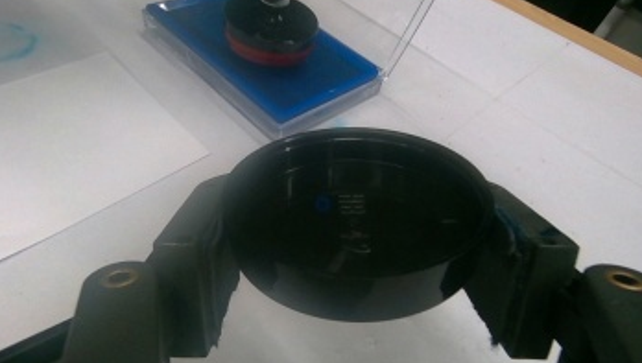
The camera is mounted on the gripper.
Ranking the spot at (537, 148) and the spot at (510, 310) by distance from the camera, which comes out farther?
The spot at (537, 148)
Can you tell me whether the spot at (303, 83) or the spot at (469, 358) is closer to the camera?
The spot at (469, 358)
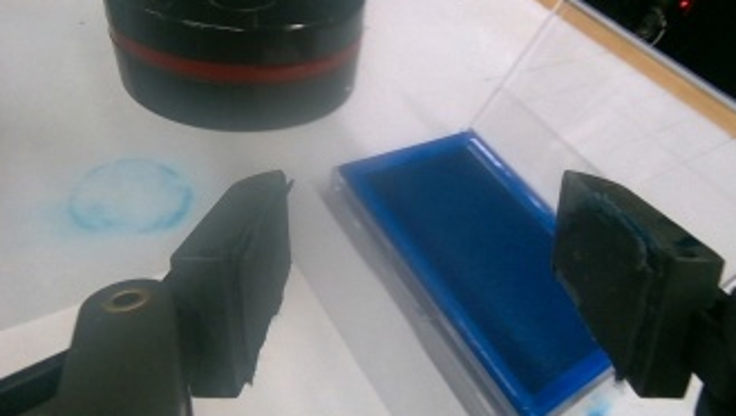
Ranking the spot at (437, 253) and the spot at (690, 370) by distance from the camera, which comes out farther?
The spot at (437, 253)
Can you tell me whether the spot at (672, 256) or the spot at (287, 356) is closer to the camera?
The spot at (672, 256)
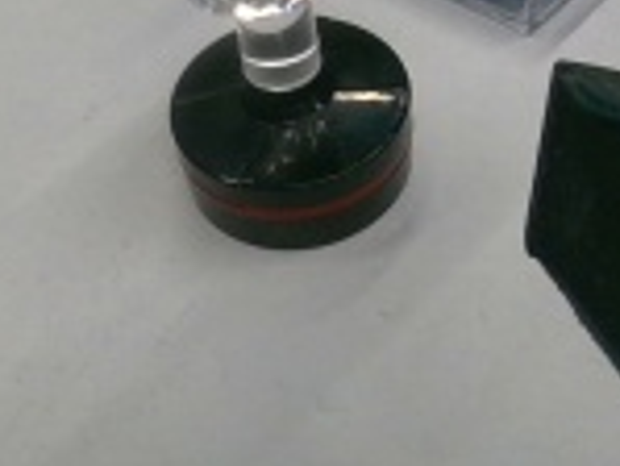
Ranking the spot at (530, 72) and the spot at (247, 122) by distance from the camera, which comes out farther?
The spot at (530, 72)
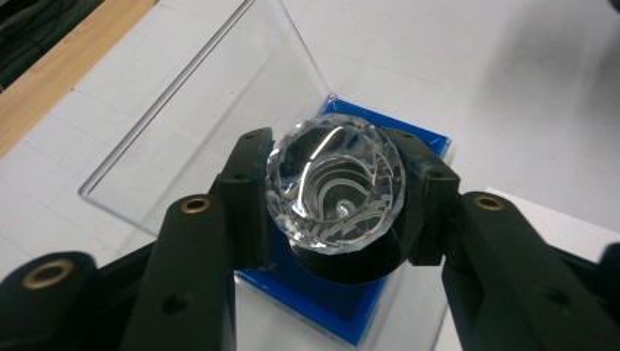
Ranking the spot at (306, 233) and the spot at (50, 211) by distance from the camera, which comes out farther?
The spot at (50, 211)
